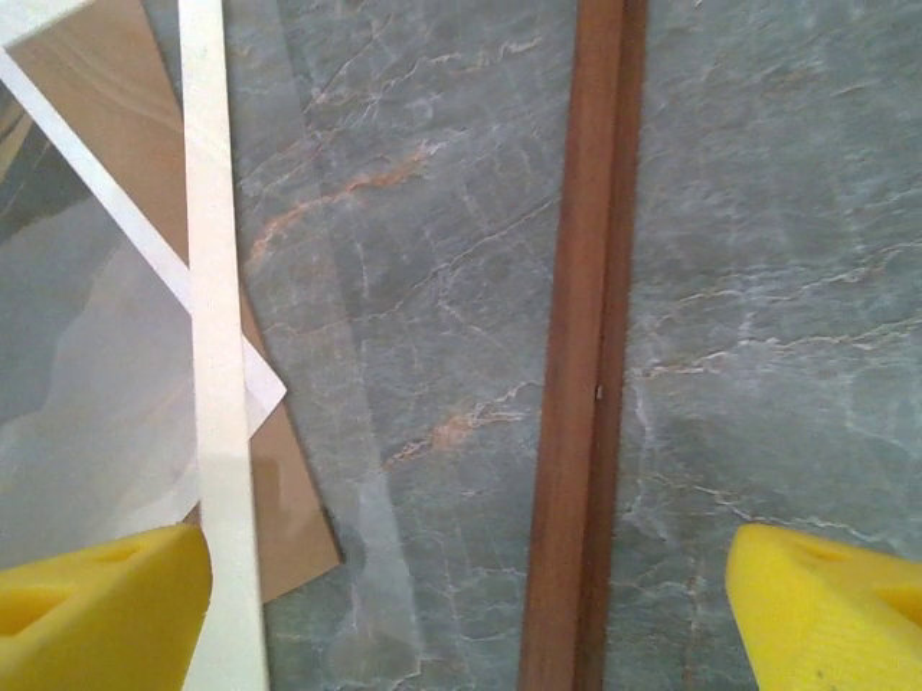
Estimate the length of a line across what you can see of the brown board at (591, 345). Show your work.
Actual size ≈ 2.4 cm
Endpoints: (548, 343), (625, 348)
Apparent size = √((625 - 548)² + (348 - 343)²) = 77 px
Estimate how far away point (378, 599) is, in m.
0.18
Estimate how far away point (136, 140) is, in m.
0.26
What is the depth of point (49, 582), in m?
0.07
